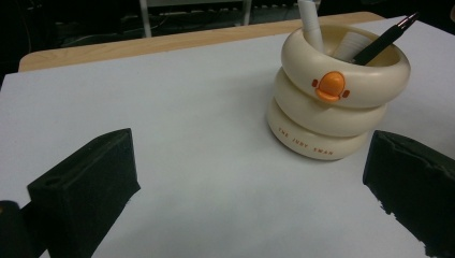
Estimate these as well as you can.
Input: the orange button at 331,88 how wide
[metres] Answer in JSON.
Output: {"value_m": 0.015}
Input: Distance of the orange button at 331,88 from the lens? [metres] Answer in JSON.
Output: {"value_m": 0.164}
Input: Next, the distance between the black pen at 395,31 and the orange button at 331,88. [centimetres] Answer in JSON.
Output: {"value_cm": 8.3}
